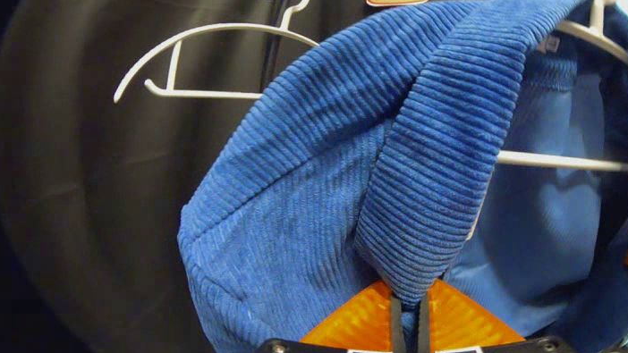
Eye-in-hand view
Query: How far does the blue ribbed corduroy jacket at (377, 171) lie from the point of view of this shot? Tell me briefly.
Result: Looks like 107 mm.
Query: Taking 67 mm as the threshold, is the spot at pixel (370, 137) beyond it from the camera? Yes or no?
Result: Yes.
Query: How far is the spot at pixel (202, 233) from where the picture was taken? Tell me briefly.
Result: Estimated at 126 mm.
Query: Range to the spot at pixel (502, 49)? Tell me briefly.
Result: Roughly 70 mm from the viewpoint.
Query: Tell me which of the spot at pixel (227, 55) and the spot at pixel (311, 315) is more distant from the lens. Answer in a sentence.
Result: It would be the spot at pixel (227, 55).
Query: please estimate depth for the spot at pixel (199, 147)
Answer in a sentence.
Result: Its depth is about 690 mm.
